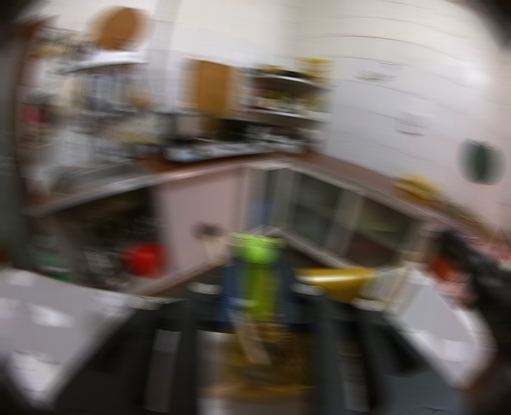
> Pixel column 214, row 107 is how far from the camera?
1.40 meters
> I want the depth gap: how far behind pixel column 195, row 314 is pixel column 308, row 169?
1.21 meters
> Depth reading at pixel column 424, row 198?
0.95 meters
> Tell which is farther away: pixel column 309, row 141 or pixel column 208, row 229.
pixel column 309, row 141
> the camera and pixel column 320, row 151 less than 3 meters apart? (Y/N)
Y
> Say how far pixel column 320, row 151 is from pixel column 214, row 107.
1.04 meters
